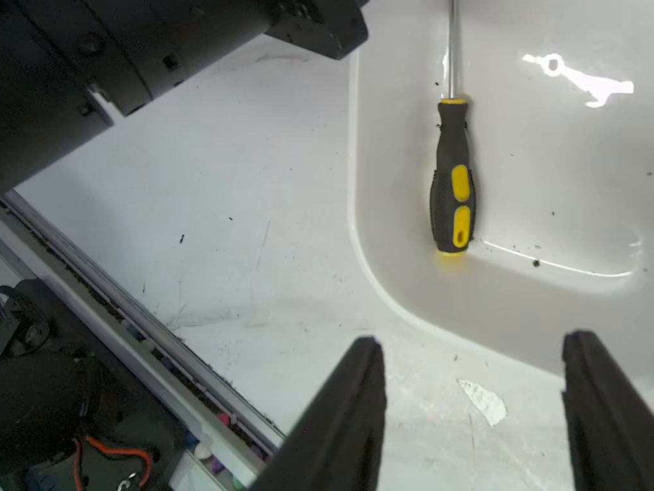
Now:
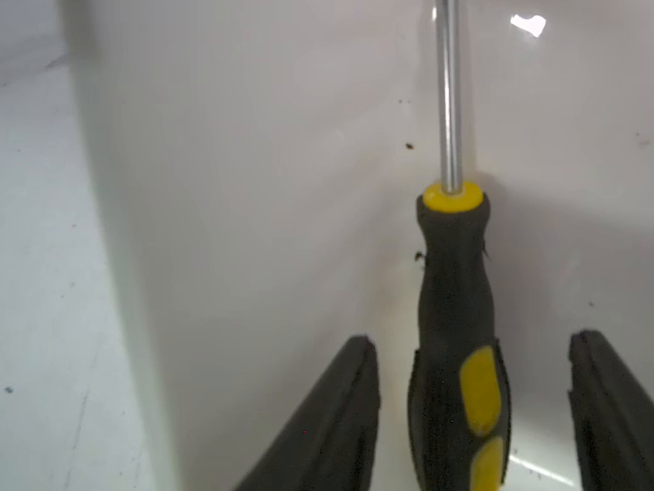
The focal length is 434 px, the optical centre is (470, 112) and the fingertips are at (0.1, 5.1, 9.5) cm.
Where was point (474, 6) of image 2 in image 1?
[464, 23]
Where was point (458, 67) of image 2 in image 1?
[457, 47]
